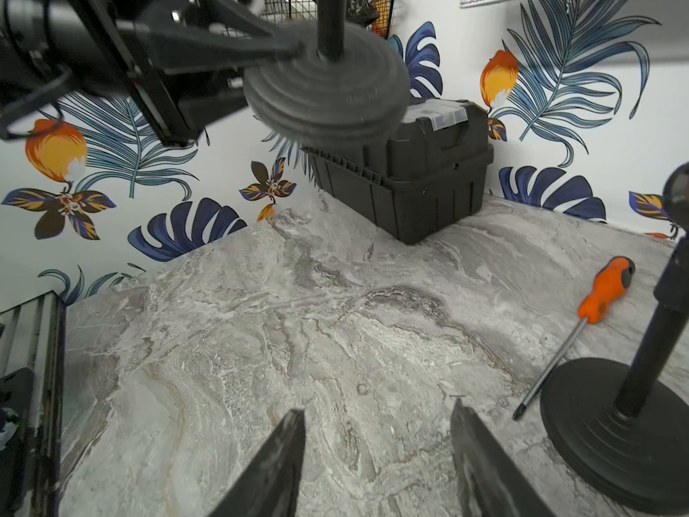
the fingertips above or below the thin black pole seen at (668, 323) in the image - Below.
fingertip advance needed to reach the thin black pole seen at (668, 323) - 91 millimetres.
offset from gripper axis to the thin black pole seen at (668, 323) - Right 179 millimetres, down 34 millimetres.
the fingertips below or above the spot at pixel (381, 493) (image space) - Above.
